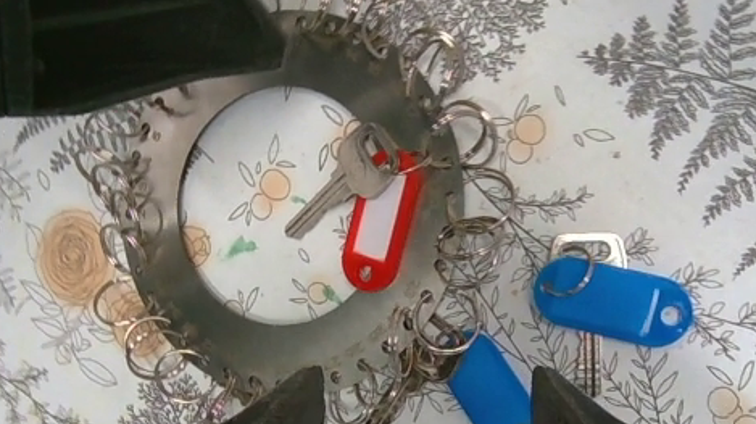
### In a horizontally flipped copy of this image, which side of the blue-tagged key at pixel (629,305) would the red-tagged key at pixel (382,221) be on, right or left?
Right.

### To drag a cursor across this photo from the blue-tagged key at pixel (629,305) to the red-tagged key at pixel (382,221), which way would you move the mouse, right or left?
Left.

